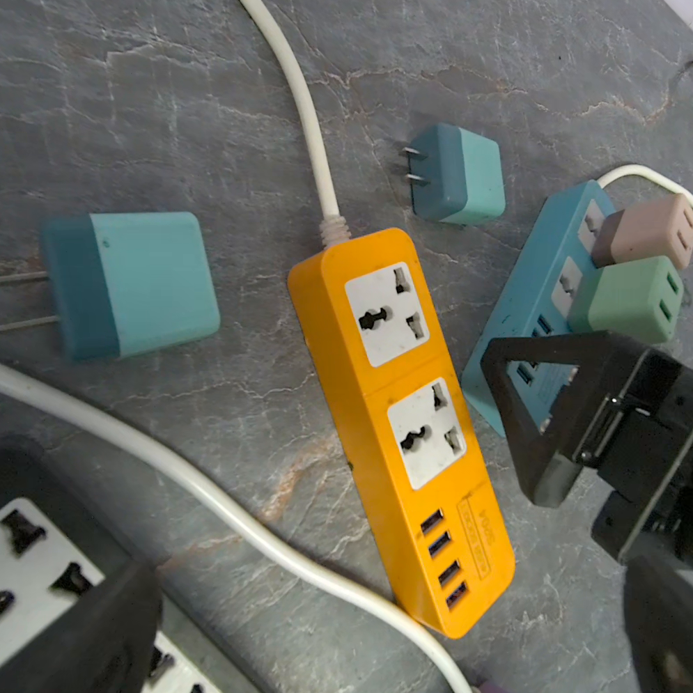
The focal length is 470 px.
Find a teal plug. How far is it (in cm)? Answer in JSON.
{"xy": [129, 269], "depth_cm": 14.5}
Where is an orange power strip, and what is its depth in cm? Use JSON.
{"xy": [356, 290], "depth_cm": 18.6}
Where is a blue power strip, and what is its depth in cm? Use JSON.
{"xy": [551, 267], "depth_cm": 26.3}
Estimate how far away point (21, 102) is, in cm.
15.8
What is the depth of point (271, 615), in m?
0.182
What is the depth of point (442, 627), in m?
0.190
